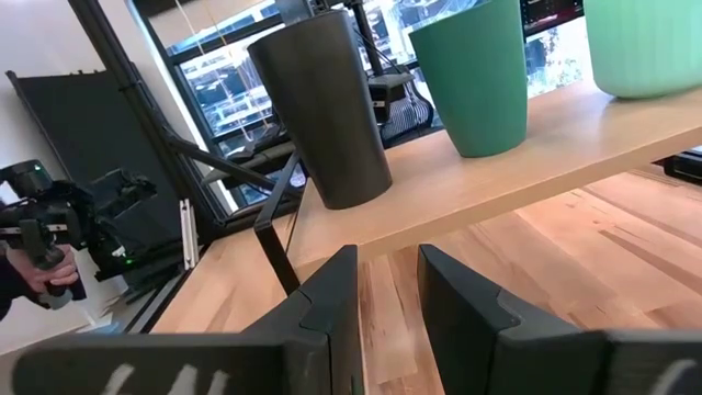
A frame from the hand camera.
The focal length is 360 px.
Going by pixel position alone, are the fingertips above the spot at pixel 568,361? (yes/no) yes
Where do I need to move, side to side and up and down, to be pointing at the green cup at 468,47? right 2 in, then up 3 in
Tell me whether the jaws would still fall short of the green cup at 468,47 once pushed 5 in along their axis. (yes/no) yes
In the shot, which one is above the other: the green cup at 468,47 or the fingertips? the green cup at 468,47
